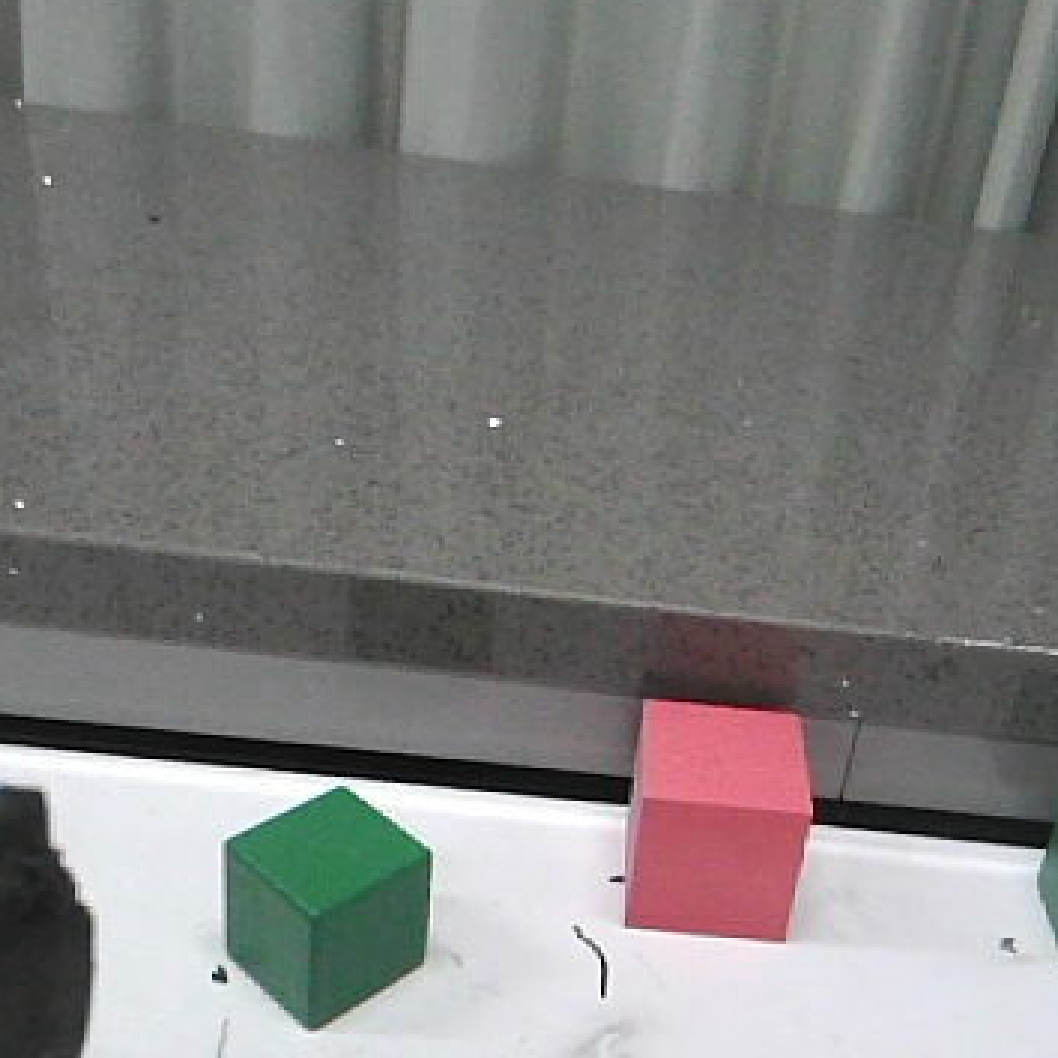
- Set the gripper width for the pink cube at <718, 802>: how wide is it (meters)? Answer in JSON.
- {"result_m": 0.060}
